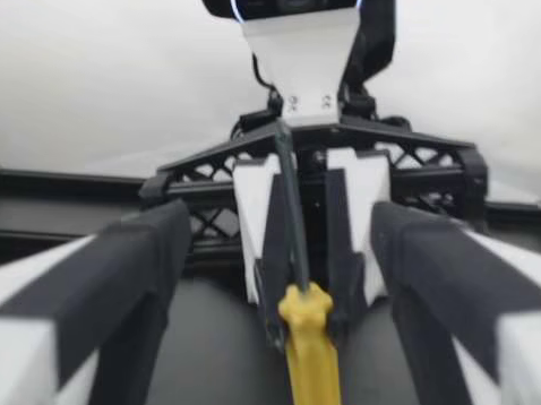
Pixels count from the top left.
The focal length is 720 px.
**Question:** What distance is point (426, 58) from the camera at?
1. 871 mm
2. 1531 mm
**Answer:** 1. 871 mm

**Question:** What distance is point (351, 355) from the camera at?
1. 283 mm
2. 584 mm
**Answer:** 2. 584 mm

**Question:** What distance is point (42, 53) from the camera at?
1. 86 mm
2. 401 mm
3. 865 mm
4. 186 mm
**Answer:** 3. 865 mm

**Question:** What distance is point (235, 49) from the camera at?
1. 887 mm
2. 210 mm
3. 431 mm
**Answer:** 1. 887 mm

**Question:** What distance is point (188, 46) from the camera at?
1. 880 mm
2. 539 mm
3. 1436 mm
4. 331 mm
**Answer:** 1. 880 mm

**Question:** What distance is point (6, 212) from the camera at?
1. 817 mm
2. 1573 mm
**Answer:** 1. 817 mm

